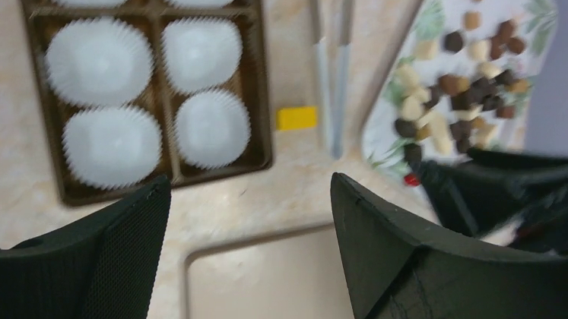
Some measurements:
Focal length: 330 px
1. Closer to the TCP: the dark chocolate at column 412, row 150 or the brown box at column 145, row 11?
the brown box
